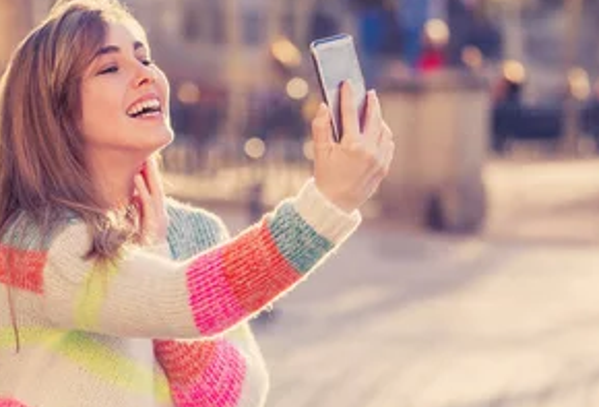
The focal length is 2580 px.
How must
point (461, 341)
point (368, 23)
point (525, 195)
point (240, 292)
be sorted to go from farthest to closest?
point (368, 23), point (525, 195), point (461, 341), point (240, 292)

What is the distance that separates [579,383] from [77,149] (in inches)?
322

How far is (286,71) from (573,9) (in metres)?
16.8

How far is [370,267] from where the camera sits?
17781 millimetres

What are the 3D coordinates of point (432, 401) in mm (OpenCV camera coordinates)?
(557, 829, 10786)

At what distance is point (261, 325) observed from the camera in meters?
13.8

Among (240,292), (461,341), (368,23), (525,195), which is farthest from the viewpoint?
(368,23)

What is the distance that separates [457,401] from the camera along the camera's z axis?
35.5ft

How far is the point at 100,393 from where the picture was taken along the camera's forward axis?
3.55 metres

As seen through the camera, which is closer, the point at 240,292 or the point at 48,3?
the point at 240,292

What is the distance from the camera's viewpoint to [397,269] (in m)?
17.7

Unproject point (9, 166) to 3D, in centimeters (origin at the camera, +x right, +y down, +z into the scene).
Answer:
(-40, -5, 358)

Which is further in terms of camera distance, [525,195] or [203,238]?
[525,195]

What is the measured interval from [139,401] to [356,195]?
457 millimetres

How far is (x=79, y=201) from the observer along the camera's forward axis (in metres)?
3.53

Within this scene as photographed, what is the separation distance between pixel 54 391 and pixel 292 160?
69.3 ft

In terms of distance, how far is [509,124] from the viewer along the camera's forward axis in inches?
1558

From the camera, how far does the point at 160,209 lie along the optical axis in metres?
3.70

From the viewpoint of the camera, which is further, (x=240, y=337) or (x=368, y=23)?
(x=368, y=23)

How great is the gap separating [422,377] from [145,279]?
819cm

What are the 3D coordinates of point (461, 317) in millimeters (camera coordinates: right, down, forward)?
(910, 638, 14506)

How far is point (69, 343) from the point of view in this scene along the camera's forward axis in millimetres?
3568

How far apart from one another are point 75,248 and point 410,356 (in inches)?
355
